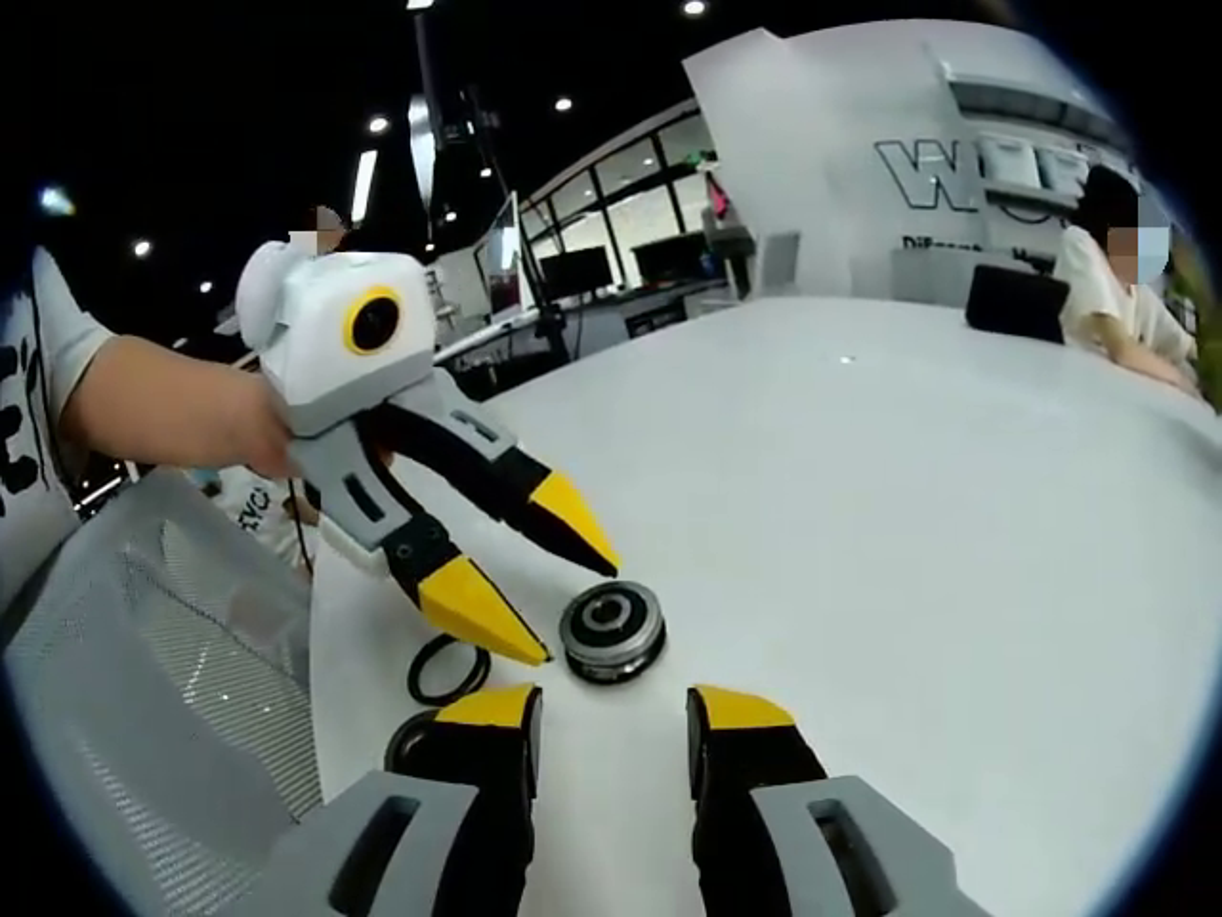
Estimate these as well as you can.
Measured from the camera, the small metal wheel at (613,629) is 14.7 cm away.
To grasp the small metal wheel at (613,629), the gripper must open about 3.9 cm.
